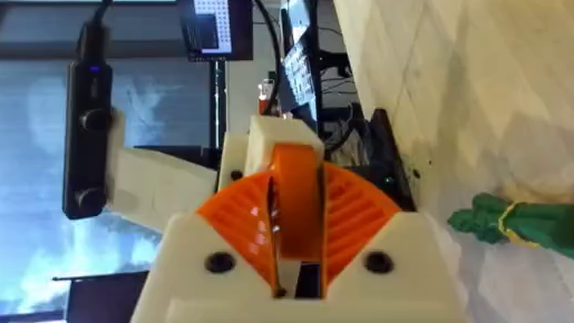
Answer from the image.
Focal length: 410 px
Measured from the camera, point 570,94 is 0.215 m away.
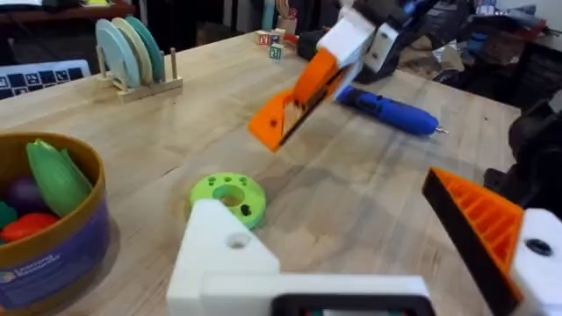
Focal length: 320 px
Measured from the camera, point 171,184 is 0.404 m away.
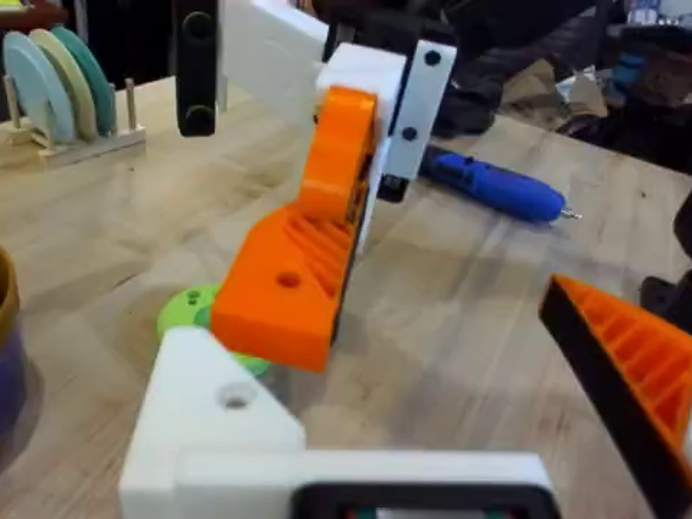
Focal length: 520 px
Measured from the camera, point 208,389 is 0.106 m away.
